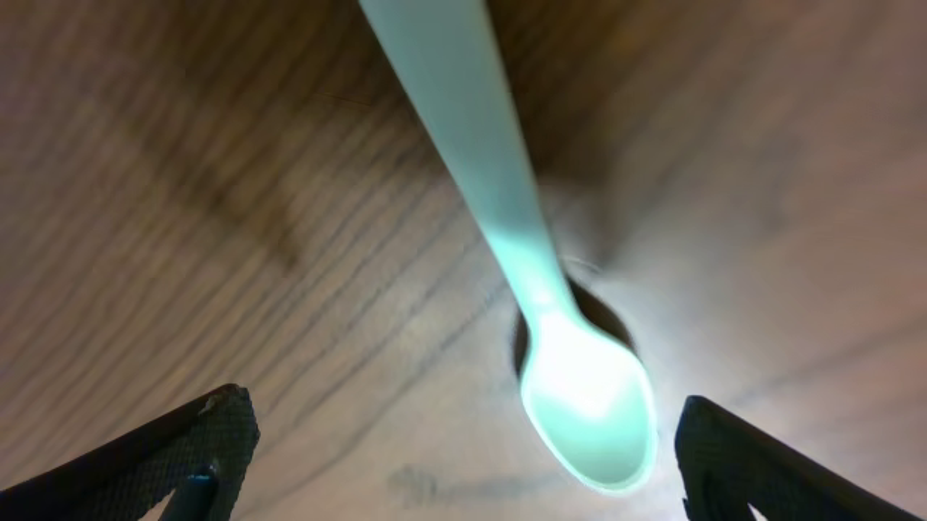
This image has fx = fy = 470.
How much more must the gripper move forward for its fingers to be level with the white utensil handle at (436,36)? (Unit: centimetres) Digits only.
3.2
